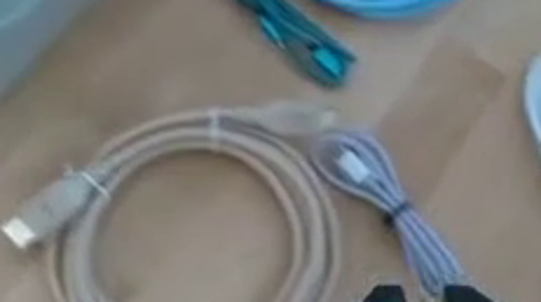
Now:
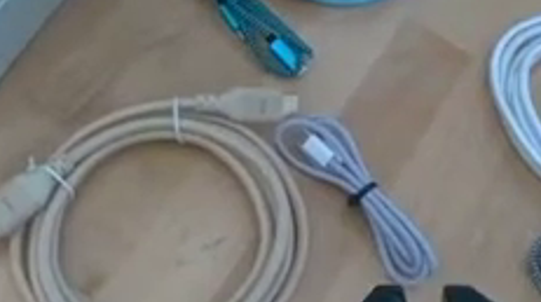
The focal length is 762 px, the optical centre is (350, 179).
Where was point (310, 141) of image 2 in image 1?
[345, 157]
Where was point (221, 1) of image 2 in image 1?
[259, 11]
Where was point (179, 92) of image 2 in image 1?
[217, 102]
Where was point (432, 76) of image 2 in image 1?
[467, 96]
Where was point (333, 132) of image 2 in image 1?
[369, 148]
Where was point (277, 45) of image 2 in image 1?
[321, 54]
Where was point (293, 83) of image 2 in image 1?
[333, 96]
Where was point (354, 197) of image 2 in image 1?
[389, 216]
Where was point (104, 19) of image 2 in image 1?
[144, 25]
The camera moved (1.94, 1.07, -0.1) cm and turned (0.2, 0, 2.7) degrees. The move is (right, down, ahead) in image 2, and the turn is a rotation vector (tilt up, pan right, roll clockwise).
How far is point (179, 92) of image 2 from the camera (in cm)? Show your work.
In image 1: (217, 102)
Lens distortion: small
Without the rotation = (217, 102) rotated by (-0.2, 0, -2.7) degrees = (214, 111)
Disparity in x = 214 − 179 = 35 px
Pixels from centre = 214 − 350 = -136 px
Depth = (focal length × move right − pixels from centre × move ahead) ÷ disparity = (762 × 1.94 − (-136) × (-0.1)) ÷ 35 = (1478.28 − 13.6) ÷ 35 = 1464.68 ÷ 35 = 41.8 cm
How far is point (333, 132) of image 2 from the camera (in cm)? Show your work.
In image 1: (369, 148)
Lens distortion: small
Without the rotation = (369, 148) rotated by (-0.2, 0, -2.7) degrees = (368, 150)
Disparity in x = 368 − 333 = 35 px
Pixels from centre = 368 − 350 = 18 px
Depth = (focal length × move right − pixels from centre × move ahead) ÷ disparity = (762 × 1.94 − 18 × (-0.1)) ÷ 35 = (1478.28 − (-1.8)) ÷ 35 = 1480.08 ÷ 35 = 42.3 cm
